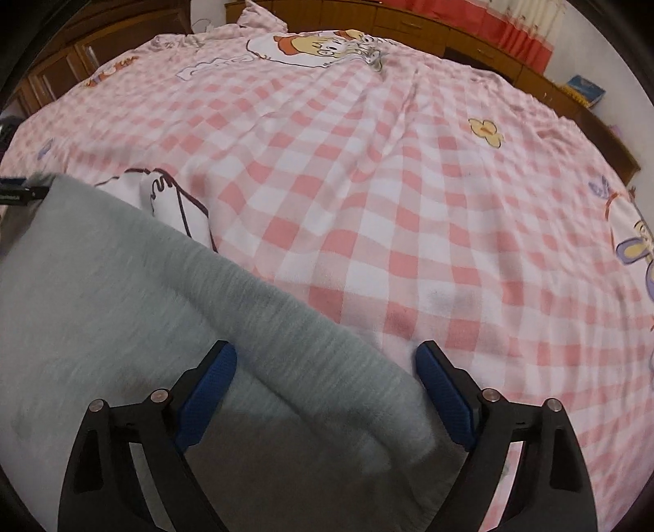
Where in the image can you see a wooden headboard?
[470, 44]

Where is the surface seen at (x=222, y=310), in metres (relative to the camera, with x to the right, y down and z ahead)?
(-0.046, 0.015, 0.103)

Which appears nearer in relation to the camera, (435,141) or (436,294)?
(436,294)

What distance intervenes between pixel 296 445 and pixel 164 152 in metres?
0.223

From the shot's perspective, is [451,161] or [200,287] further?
[451,161]

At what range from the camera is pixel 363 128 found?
0.179 m

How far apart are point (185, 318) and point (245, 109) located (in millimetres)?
193

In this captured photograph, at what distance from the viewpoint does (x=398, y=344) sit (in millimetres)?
106

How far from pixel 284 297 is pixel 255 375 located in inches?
1.44

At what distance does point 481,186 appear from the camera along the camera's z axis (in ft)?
0.536

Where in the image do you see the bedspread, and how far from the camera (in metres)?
(367, 204), 0.144 metres

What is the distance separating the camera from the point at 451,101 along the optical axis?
8.98 inches

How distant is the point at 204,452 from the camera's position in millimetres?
81

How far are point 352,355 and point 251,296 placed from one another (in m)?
0.047

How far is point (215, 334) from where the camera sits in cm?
10.3

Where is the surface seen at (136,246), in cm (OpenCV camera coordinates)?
(-11.1, -1.7, 11.5)

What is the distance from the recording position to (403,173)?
0.534ft

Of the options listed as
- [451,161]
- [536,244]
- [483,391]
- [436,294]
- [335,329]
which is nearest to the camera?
[483,391]

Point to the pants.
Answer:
(122, 295)

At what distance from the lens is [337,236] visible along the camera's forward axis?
131 mm
